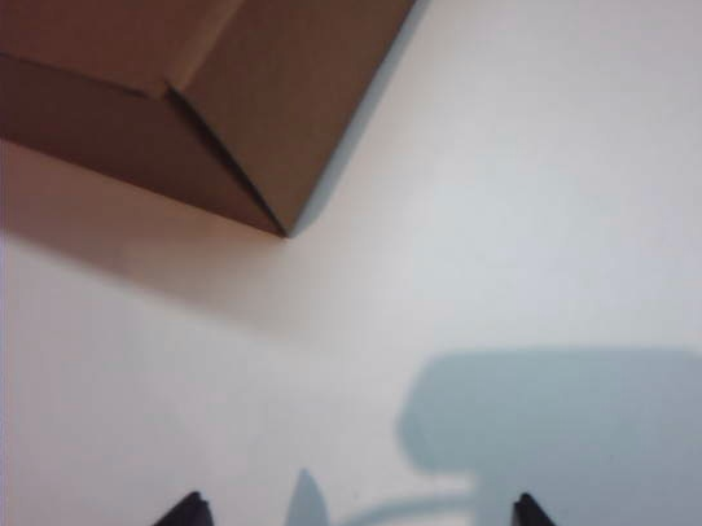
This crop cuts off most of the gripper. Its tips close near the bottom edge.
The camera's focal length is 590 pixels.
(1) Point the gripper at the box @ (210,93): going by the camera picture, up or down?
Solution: Move the hand up.
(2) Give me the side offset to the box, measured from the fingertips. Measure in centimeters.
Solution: My estimate is 3.2 cm left.
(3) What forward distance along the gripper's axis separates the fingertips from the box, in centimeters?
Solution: I'd say 5.2 cm.
